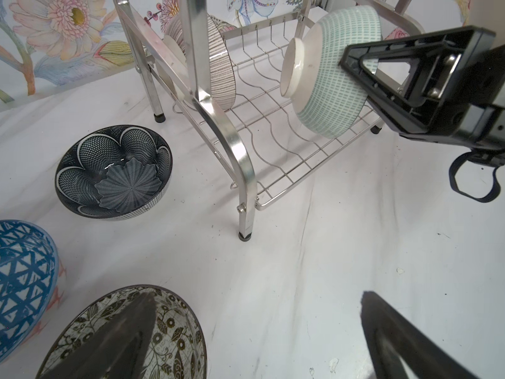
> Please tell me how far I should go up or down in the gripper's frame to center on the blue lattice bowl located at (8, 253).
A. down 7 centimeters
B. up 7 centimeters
A.
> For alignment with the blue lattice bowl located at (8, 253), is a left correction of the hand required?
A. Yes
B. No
A.
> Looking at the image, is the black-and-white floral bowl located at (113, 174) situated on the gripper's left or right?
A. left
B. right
A.
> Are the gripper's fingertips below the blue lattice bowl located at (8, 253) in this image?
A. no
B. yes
B.
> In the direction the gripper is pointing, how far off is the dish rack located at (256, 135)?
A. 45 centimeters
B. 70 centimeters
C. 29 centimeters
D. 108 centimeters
C.
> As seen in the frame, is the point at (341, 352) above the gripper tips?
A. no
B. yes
A.
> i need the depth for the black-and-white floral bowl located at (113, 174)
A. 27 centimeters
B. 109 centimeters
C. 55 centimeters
A.
